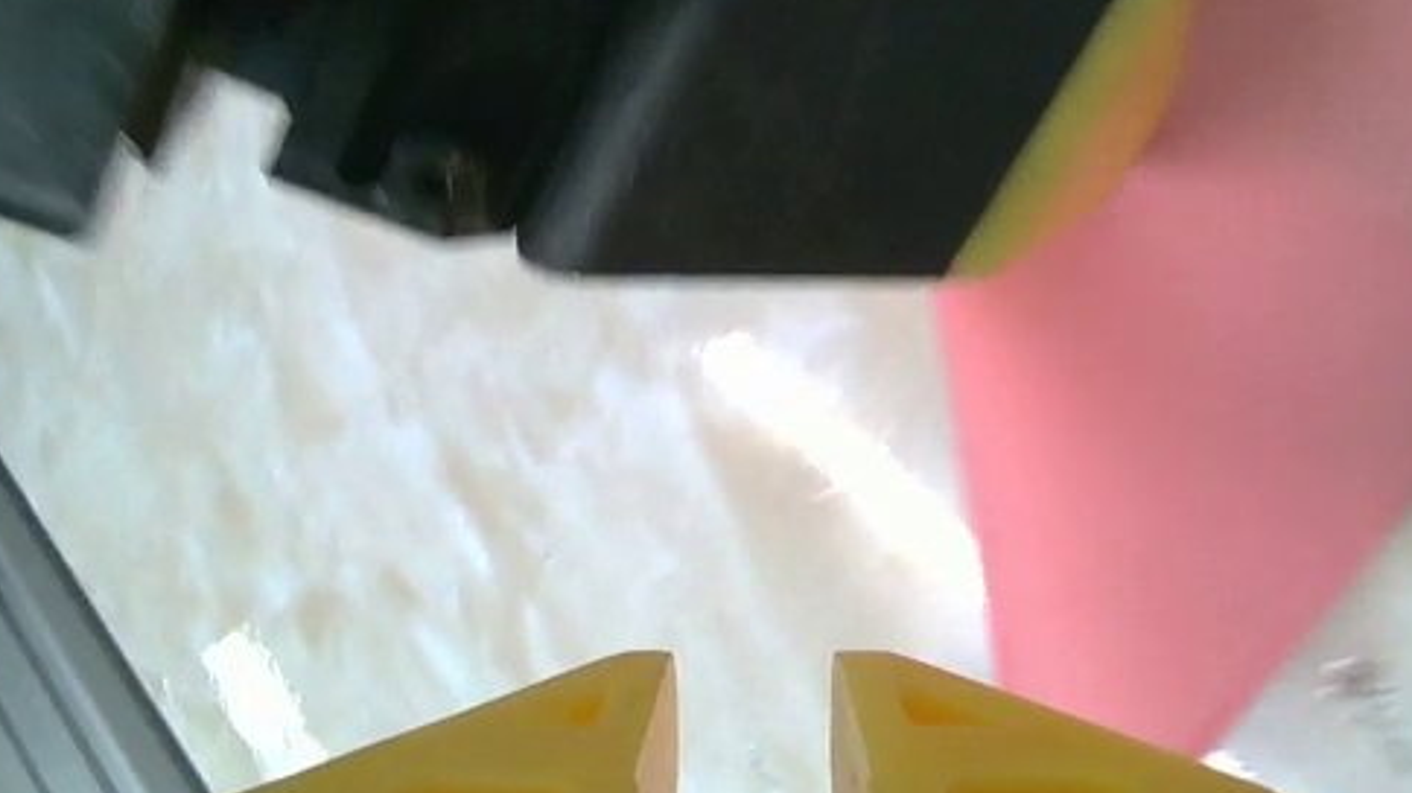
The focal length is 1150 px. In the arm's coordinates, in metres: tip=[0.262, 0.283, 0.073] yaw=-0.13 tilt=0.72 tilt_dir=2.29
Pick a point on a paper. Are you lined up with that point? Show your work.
Paper: at (1334, 322)
Going straight down, the gripper lands at: (1025, 550)
Offset right in the picture ~ 0.037 m
Offset up in the picture ~ 0.029 m
Picture right, in the arm's axes = (cos(yaw), sin(yaw)) = (cos(-0.13), sin(-0.13)) = (0.992, -0.130)
Picture up, in the arm's axes = (-sin(yaw), cos(yaw)) = (0.130, 0.992)
Move = offset right * picture right + offset up * picture up = 0.037 * (0.992, -0.130) + 0.029 * (0.130, 0.992) = (0.040, 0.024) m
Goal = tip + move = (0.262, 0.283) + (0.040, 0.024) = (0.302, 0.307) m
Distance to move = sqrt(0.040**2 + 0.024**2) = 0.047 m
Lined up (within 0.02 m)? 0.047 >= 0.02, so no
